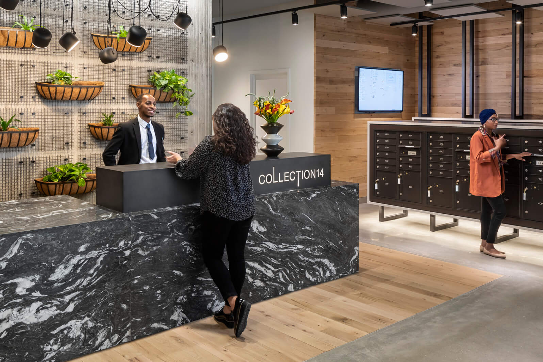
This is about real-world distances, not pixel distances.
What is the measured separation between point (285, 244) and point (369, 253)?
5.40ft

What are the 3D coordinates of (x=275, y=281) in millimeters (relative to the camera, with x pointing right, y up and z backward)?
(25, -765, -4347)

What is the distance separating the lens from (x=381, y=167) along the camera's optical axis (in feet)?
24.0

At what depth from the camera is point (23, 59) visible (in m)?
5.27

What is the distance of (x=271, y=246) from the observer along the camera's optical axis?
427 centimetres

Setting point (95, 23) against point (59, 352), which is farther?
point (95, 23)

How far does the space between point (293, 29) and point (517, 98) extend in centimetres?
335

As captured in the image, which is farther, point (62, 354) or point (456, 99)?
point (456, 99)

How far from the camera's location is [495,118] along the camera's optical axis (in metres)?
5.56

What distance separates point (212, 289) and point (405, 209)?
383 cm

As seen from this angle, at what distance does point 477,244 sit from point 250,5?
426cm

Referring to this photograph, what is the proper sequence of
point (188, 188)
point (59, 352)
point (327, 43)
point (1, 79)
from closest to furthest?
point (59, 352) < point (188, 188) < point (1, 79) < point (327, 43)

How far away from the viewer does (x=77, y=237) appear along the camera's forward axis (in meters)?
3.24

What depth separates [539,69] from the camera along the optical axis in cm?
792

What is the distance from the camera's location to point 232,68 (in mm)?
9138

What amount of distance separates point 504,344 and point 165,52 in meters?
4.53

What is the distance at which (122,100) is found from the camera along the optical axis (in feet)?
19.7

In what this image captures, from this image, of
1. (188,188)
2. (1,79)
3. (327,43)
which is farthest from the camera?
(327,43)

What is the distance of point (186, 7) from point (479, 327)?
461 cm

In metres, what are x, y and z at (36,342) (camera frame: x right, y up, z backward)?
(-1.30, -0.89, -3.13)

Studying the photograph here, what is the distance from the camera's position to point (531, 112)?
26.4 ft

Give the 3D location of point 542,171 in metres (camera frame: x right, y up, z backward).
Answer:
(2.77, 0.10, -5.86)

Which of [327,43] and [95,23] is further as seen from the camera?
[327,43]
